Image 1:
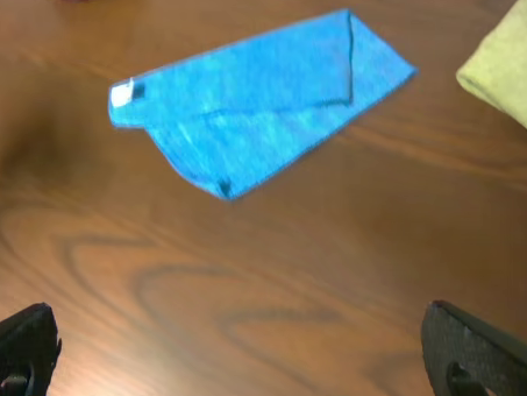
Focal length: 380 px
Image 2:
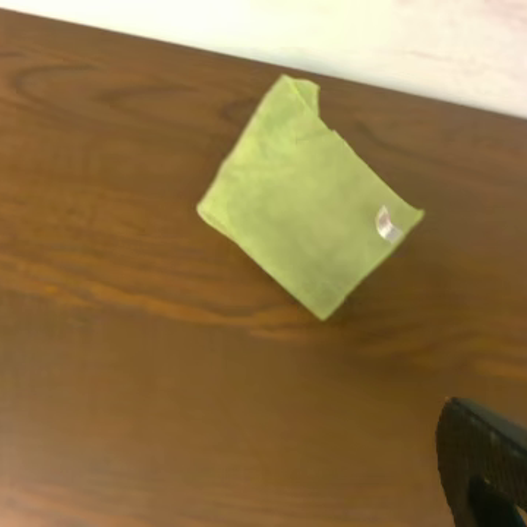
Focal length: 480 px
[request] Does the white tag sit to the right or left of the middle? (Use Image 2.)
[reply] right
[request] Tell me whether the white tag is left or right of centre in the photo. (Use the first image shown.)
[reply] left
